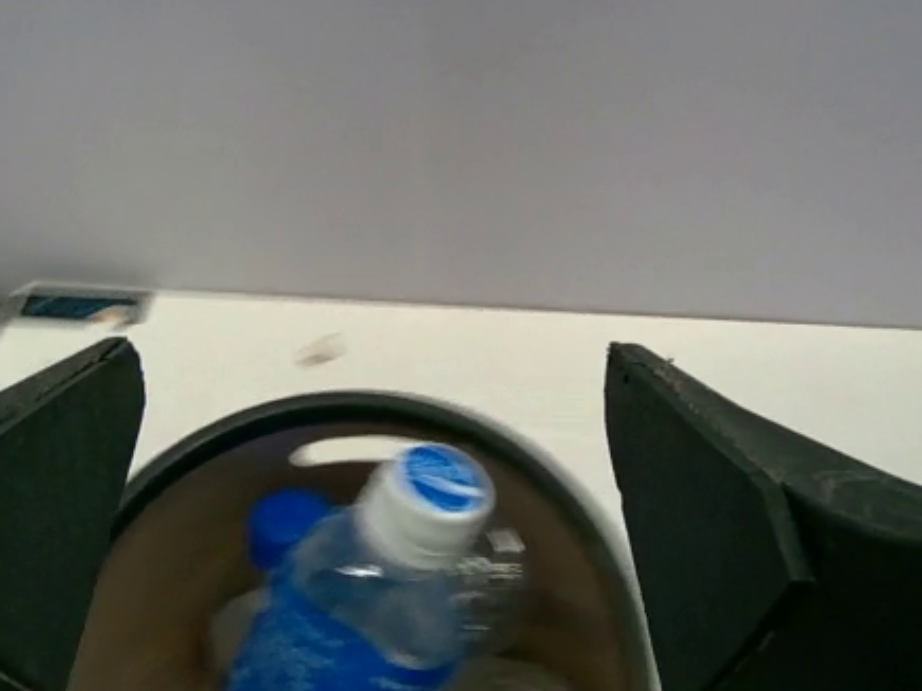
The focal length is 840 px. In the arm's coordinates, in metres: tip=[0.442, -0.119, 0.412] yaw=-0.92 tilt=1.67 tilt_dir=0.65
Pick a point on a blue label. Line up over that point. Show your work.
Blue label: at (348, 636)
Spot straight below the gripper: (382, 646)
Error right in the picture: about -0.010 m
Error up in the picture: about 0.003 m
Picture right, in the arm's axes = (cos(yaw), sin(yaw)) = (cos(-0.92), sin(-0.92)) = (0.606, -0.796)
Picture up, in the arm's axes = (-sin(yaw), cos(yaw)) = (0.796, 0.606)
Move = error right * picture right + error up * picture up = -0.010 * (0.606, -0.796) + 0.003 * (0.796, 0.606) = (-0.004, 0.010) m
New position = tip + move = (0.442, -0.119) + (-0.004, 0.010) = (0.438, -0.109) m
Distance to move = sqrt((-0.004)^2 + 0.010^2) = 0.011 m
Lined up already (within 0.02 m)? 0.011 < 0.02, so yes
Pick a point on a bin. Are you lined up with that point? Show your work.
Bin: at (586, 522)
Spot straight below the gripper: (382, 646)
Error right in the picture: about 0.071 m
Error up in the picture: about 0.050 m
Picture right, in the arm's axes = (cos(yaw), sin(yaw)) = (cos(-0.92), sin(-0.92)) = (0.606, -0.796)
Picture up, in the arm's axes = (-sin(yaw), cos(yaw)) = (0.796, 0.606)
Move = error right * picture right + error up * picture up = 0.071 * (0.606, -0.796) + 0.050 * (0.796, 0.606) = (0.083, -0.026) m
New position = tip + move = (0.442, -0.119) + (0.083, -0.026) = (0.525, -0.145) m
Distance to move = sqrt(0.083^2 + (-0.026)^2) = 0.087 m
Lined up (within 0.02 m)? 0.087 >= 0.02, so no
